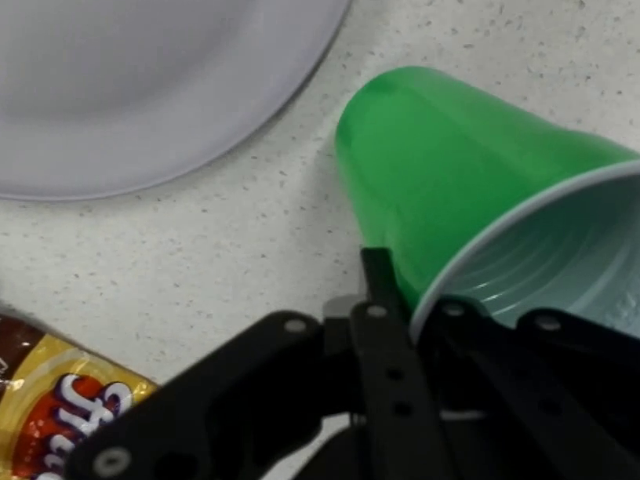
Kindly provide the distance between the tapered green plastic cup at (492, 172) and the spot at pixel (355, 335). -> 2.1 inches
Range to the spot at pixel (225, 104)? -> 9.5 inches
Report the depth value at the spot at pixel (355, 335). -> 4.4 inches
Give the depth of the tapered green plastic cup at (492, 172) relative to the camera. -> 5.4 inches
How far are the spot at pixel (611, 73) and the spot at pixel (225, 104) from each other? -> 7.1 inches
